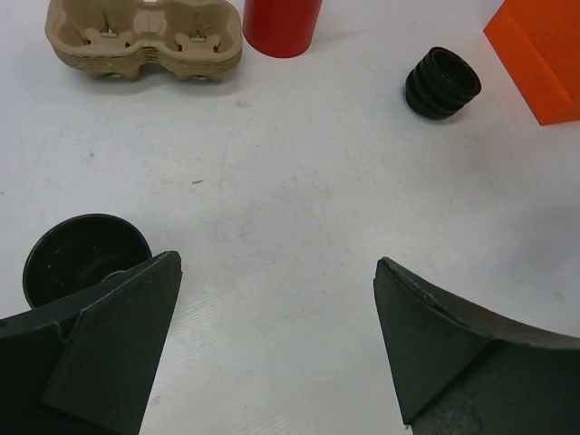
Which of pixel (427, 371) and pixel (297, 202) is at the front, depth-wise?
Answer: pixel (427, 371)
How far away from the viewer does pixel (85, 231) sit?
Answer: roughly 29.2 centimetres
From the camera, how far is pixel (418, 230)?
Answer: roughly 44.7 centimetres
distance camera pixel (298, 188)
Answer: roughly 43.8 centimetres
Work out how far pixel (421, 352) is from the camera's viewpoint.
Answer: roughly 9.5 centimetres
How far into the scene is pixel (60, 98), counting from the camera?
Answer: roughly 42.5 centimetres
